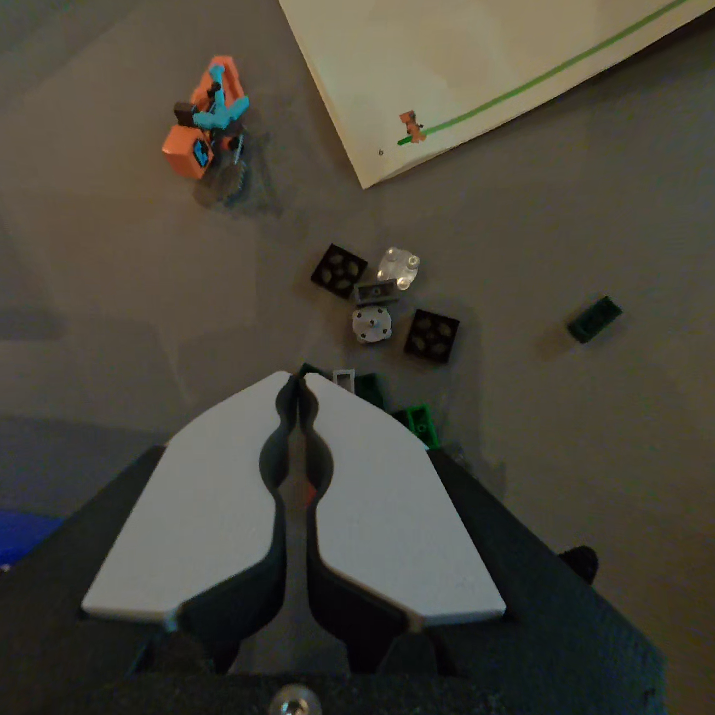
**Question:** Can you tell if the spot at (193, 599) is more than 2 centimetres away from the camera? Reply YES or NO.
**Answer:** YES.

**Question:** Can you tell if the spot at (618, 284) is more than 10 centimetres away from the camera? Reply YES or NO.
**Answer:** YES.

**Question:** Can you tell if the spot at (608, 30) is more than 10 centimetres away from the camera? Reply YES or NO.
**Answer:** YES.

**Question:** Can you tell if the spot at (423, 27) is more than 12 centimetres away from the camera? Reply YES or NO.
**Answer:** YES.

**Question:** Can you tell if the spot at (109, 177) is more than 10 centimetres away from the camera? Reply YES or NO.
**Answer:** YES.

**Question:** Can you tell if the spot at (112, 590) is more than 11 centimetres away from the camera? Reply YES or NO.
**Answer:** NO.

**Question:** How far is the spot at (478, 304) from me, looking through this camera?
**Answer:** 17.4 centimetres.

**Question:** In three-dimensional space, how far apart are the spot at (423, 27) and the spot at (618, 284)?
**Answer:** 12.4 centimetres.

